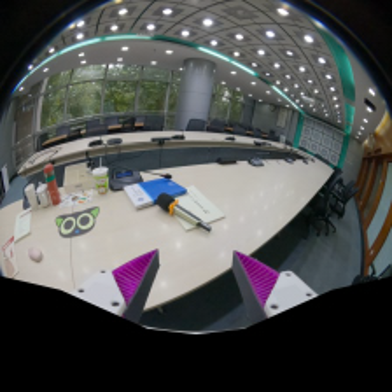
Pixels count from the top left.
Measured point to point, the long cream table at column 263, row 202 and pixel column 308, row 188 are 0.9 meters apart.
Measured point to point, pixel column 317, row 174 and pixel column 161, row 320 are 3.1 meters apart.
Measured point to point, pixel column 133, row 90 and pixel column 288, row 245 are 6.0 meters apart.
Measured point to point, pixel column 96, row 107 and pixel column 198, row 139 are 4.1 meters apart.
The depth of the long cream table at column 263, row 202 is 0.9 meters.
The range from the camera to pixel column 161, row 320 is 0.8 meters.
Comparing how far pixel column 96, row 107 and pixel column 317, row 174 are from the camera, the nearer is pixel column 317, row 174.
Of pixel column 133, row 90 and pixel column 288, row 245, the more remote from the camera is pixel column 133, row 90.
